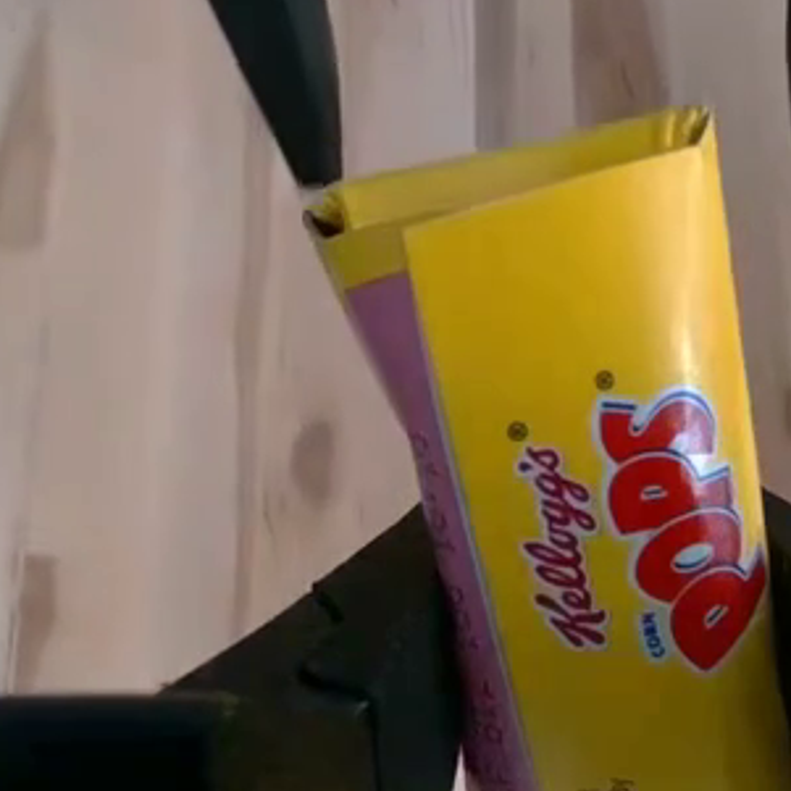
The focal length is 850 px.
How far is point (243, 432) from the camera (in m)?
0.344
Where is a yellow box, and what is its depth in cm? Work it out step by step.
Location: (526, 261)
Endpoints: (427, 515), (756, 471)
Span in pixels = √((756 − 427)² + (515 − 471)²) = 332 px
True span ≈ 3.0 cm
Depth = focal length × true span / span in pixels = 850 × 3.0 / 332 = 7.7 cm
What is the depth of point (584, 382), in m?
0.073
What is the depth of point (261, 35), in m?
0.097
